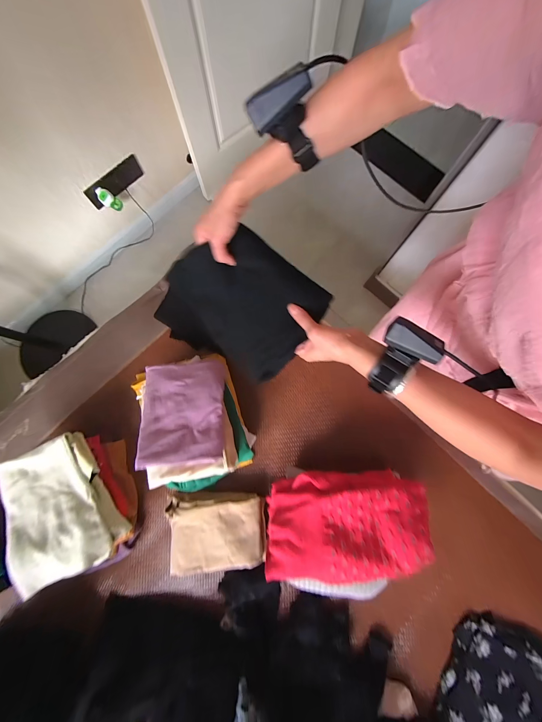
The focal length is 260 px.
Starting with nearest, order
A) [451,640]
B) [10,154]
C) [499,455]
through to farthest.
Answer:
[499,455] < [451,640] < [10,154]

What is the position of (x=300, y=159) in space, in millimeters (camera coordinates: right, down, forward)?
(37, -251, 318)

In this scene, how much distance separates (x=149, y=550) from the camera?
58.6 cm

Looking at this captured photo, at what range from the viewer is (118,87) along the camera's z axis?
85.1 cm

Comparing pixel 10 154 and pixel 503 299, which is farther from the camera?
pixel 10 154

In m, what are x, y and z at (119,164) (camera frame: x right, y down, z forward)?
(-0.590, -0.767, 0.997)

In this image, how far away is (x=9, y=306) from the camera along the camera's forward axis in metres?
1.033

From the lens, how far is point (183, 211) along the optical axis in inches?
50.78

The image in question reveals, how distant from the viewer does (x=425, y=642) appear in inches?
20.68

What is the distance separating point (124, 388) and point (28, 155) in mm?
842

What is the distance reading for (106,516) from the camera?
0.518m

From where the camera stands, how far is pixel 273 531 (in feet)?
1.582

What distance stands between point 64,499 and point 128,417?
0.192 m

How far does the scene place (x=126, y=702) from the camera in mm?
489

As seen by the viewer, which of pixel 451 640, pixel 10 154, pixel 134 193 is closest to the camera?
pixel 451 640

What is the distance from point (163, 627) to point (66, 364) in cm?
65.8

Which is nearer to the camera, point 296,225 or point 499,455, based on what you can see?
point 499,455

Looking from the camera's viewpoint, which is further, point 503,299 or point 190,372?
point 190,372

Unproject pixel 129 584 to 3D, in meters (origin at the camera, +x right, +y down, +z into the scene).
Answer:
(-0.315, 0.497, 0.567)

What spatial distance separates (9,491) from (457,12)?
868 millimetres

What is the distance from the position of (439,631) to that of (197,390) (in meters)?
0.713

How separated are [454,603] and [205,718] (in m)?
0.536

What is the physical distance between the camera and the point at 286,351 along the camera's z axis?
0.399 metres
